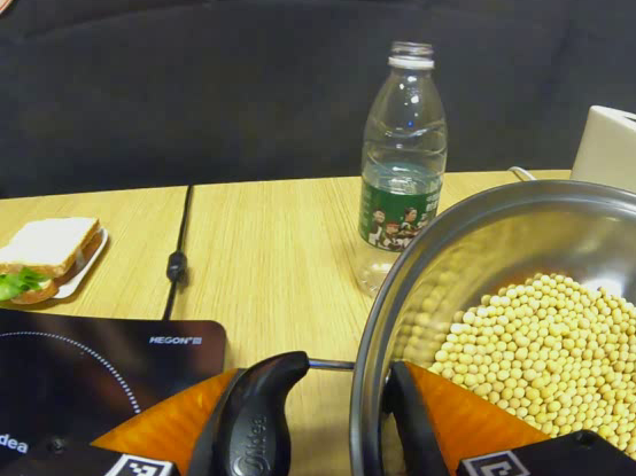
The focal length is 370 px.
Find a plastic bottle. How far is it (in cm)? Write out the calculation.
Pixel: (402, 170)
Edges: (361, 165), (444, 171)
Apparent size = √((444 - 361)² + (171 - 165)²) = 83 px
Physical size ≈ 5.9 cm
Depth = focal length × physical size / apparent size = 370 × 5.9 / 83 = 26.3 cm
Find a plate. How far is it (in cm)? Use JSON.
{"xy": [75, 281], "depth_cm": 30.3}
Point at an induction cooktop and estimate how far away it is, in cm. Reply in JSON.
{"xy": [36, 387], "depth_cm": 15.7}
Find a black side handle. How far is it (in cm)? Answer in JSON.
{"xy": [263, 451], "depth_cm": 8.0}
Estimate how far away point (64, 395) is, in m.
0.16
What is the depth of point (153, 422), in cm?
8.5
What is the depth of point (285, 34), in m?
0.49
